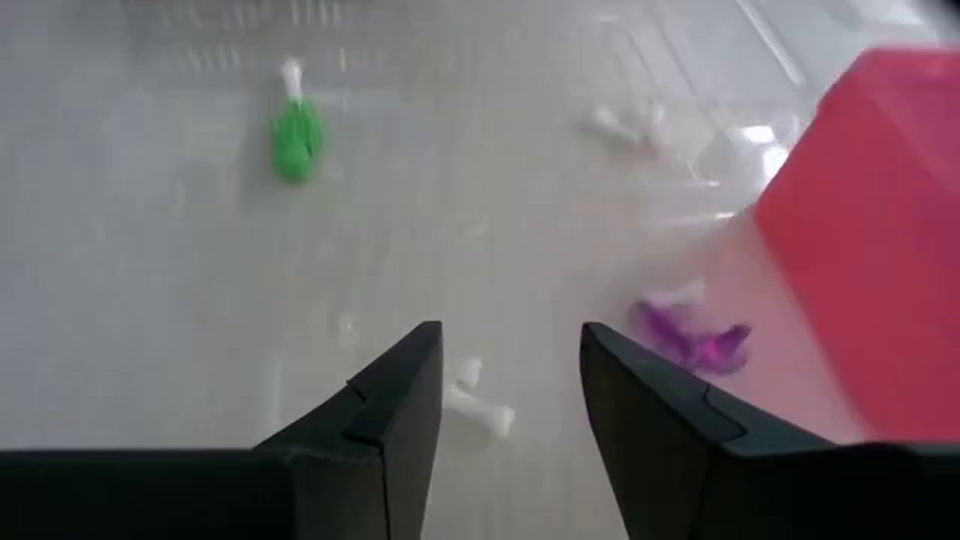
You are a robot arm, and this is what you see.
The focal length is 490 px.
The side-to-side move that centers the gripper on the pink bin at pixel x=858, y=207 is 10.9 cm to the right.
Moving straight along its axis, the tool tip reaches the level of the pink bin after 5.4 cm.
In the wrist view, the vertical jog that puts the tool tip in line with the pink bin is 2.0 cm up.
